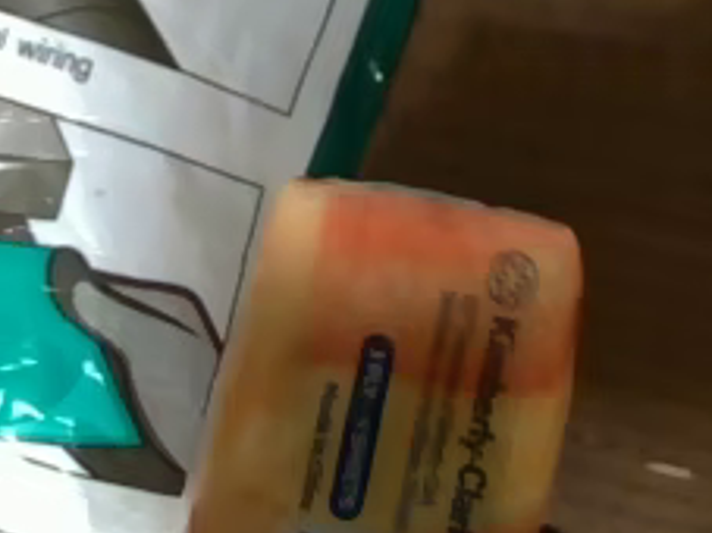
lens-to-barcoded Kimberly-Clark packet seen at column 377, row 515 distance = 7.8 cm.
viewer distance to the Kleenex tissue pack seen at column 390, row 418 = 7.8 cm.
depth reading for pixel column 142, row 522 = 11.6 cm.
pixel column 51, row 211 depth value = 11.3 cm.
pixel column 51, row 211 / the Kleenex tissue pack seen at column 390, row 418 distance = 5.5 cm.
